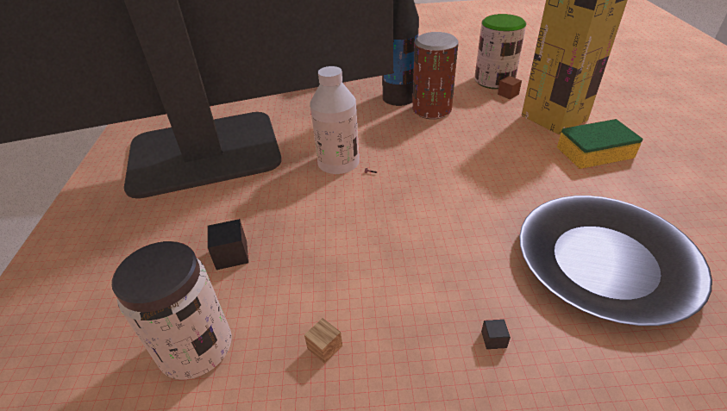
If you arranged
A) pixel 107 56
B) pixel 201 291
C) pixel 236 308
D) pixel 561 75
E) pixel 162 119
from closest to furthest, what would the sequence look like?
pixel 201 291
pixel 236 308
pixel 107 56
pixel 561 75
pixel 162 119

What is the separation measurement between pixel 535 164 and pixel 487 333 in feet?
1.021

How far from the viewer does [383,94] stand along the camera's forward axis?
0.783m

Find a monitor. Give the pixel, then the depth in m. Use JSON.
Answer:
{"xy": [178, 73], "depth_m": 0.574}

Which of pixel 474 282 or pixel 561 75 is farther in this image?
pixel 561 75

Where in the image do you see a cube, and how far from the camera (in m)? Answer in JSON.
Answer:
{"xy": [227, 244], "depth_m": 0.486}

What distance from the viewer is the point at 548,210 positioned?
535 millimetres

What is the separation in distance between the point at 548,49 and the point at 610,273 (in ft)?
1.116

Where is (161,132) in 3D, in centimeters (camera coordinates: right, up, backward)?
(-32.6, 11.9, -72.2)

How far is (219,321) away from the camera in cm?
40.0

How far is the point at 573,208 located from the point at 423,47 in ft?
1.030

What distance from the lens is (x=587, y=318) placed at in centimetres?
43.9

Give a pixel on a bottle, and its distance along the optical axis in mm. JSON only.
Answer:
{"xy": [335, 123], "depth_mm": 580}

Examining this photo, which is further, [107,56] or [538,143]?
[538,143]

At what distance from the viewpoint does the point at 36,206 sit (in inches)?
75.46

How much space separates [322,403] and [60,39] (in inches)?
20.31

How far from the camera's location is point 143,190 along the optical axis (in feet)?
1.992

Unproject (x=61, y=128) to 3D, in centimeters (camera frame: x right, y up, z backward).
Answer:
(-40.5, 10.3, -59.8)

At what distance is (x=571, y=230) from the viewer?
0.525 m

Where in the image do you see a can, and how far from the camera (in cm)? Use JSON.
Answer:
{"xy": [498, 49], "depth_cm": 75.4}

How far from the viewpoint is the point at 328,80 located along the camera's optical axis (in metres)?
0.558
